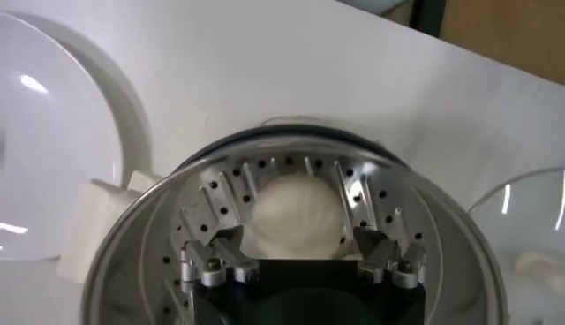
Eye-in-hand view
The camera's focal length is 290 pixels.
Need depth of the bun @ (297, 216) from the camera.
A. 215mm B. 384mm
A. 215mm

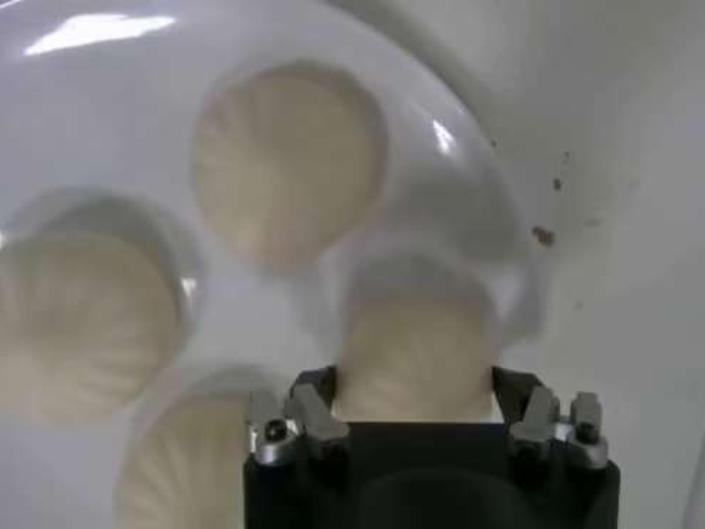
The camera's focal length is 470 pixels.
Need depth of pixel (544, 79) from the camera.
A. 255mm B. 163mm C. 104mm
A. 255mm

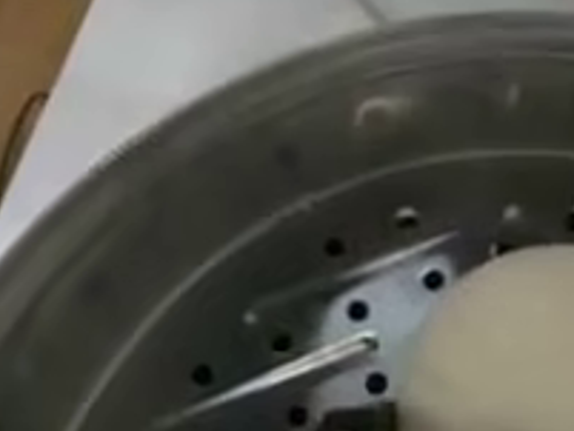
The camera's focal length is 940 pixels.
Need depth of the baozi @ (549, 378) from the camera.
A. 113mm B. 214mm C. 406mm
B. 214mm

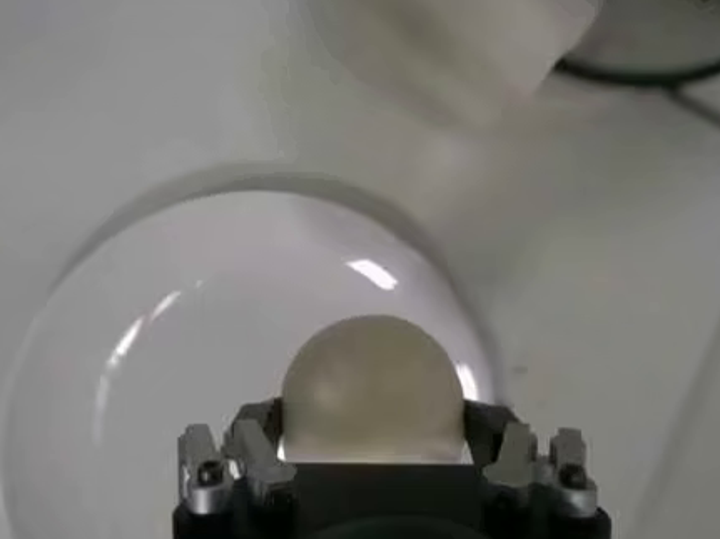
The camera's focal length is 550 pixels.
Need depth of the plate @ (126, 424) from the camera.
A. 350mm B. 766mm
A. 350mm

